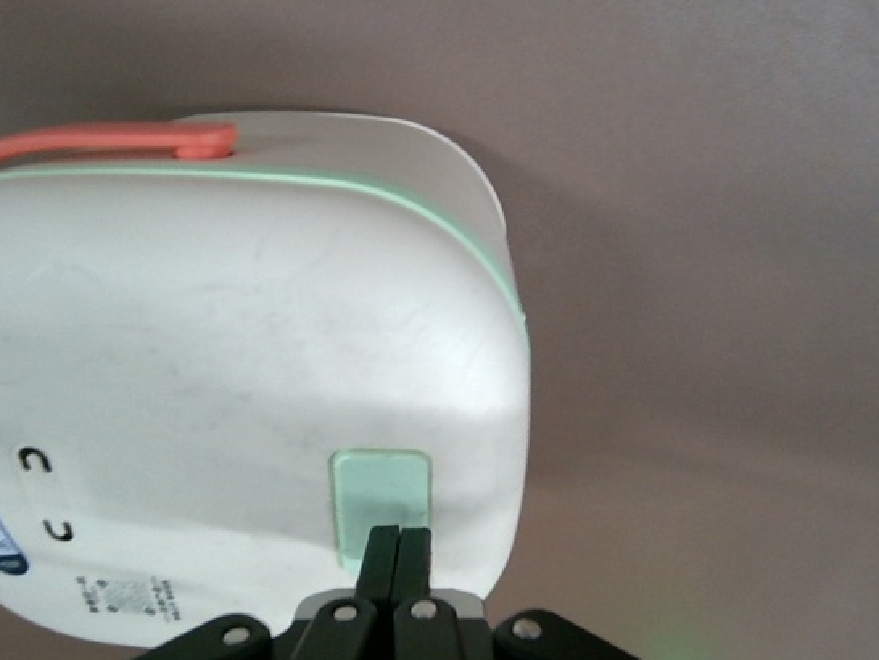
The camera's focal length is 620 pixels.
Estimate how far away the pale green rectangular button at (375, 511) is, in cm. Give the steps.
Physical span ≈ 2.6 cm
Edges: (335, 511), (430, 511)
Apparent span = 430 - 335 = 95 px
Depth = focal length × physical span / apparent span = 620 × 2.6 / 95 = 17.0 cm
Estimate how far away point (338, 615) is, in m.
0.108
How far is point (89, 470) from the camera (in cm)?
16.6
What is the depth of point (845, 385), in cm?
34.9
